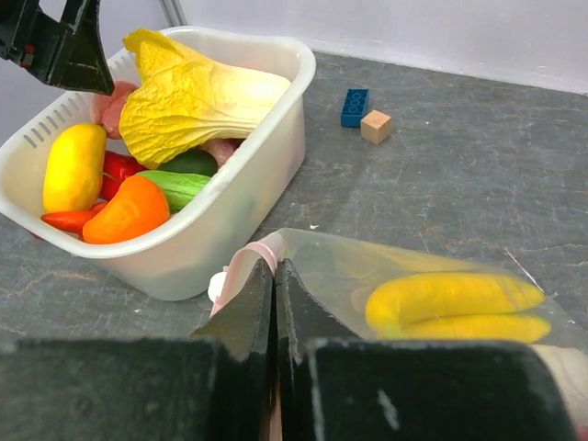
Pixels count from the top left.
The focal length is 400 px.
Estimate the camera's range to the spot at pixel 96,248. That's 32.0 centimeters.
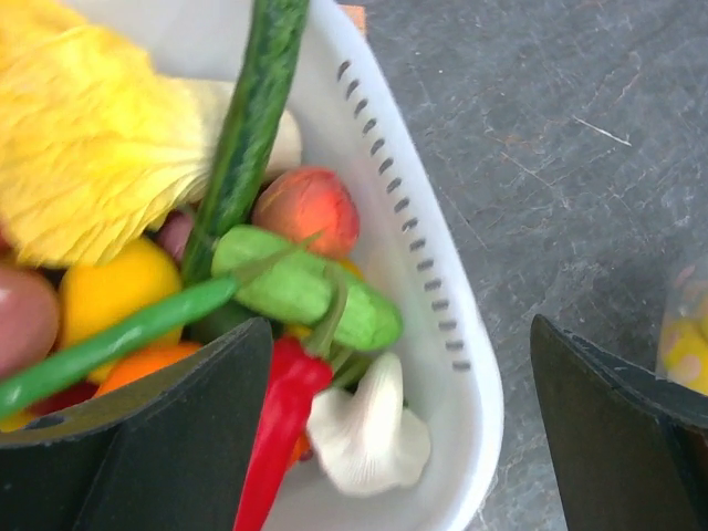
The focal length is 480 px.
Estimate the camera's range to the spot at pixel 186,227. That's 31.1 centimeters.
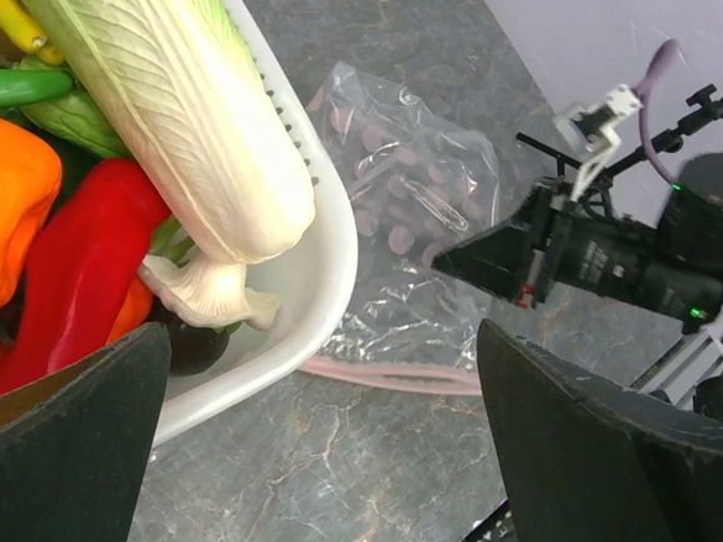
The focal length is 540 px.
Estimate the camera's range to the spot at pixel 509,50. That's 84.1 centimeters.
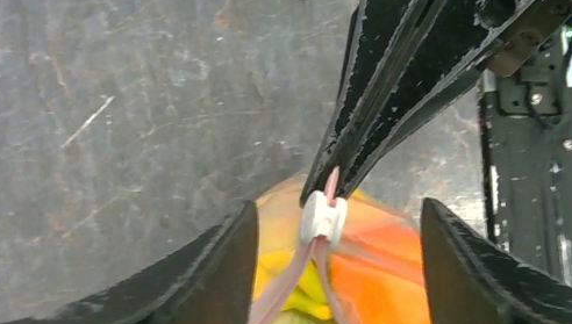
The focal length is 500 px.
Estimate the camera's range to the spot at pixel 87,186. That's 50.5 centimeters.
